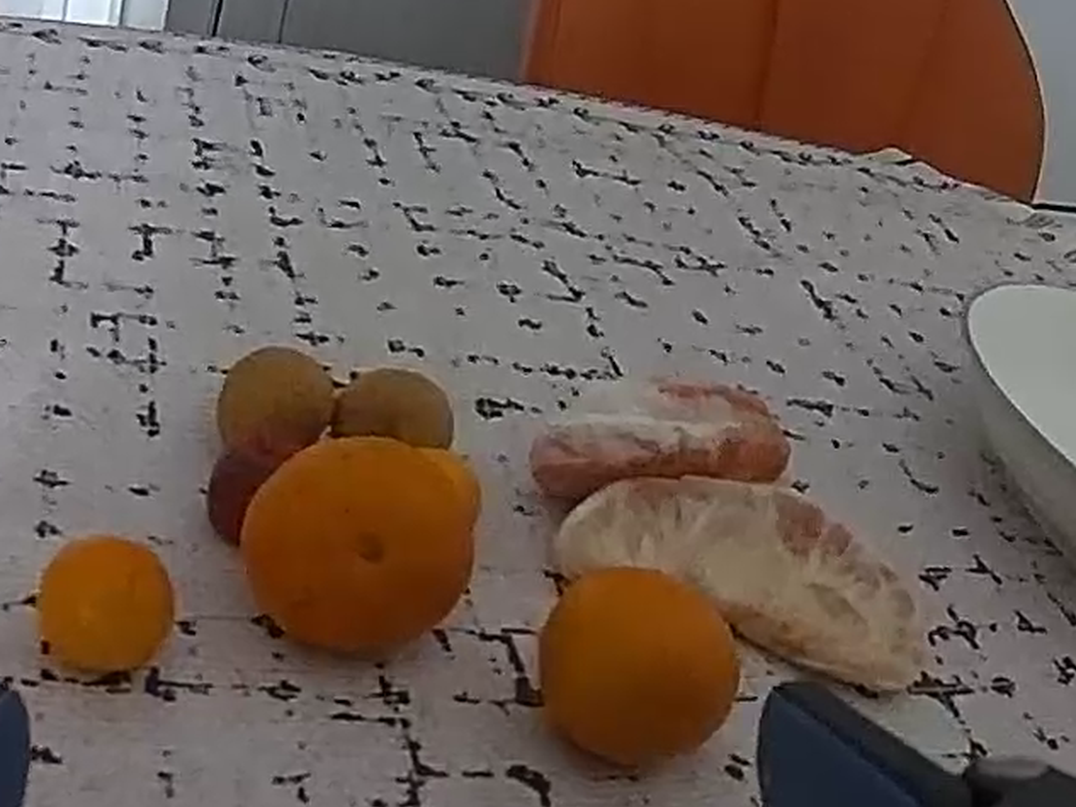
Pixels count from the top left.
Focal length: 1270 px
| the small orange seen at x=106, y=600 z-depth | 215 mm. |
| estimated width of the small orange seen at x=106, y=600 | 24 mm. |
